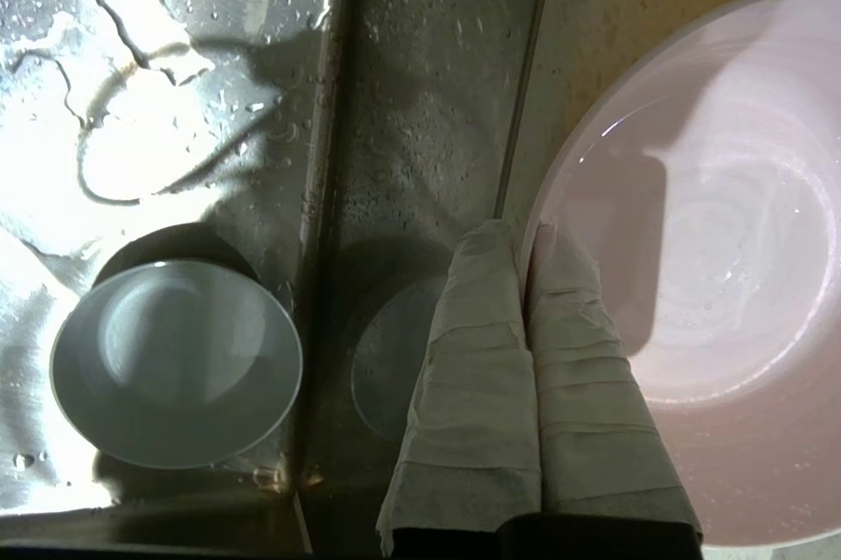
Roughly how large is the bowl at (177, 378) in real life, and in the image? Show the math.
Real span ≈ 12.1 cm
Edges: (167, 261), (185, 468)
Span in the image = √((185 - 167)² + (468 - 261)²) = 208 px
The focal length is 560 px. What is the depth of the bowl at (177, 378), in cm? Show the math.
Depth = focal length · real span / span in the image = 560 · 12.1 / 208 = 32.6 cm
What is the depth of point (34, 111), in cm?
28.1
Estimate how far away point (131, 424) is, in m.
0.324
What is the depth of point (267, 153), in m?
0.324
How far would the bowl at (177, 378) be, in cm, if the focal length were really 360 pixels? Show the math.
Depth = focal length · real span / span in the image = 360 · 12.1 / 208 = 20.9 cm
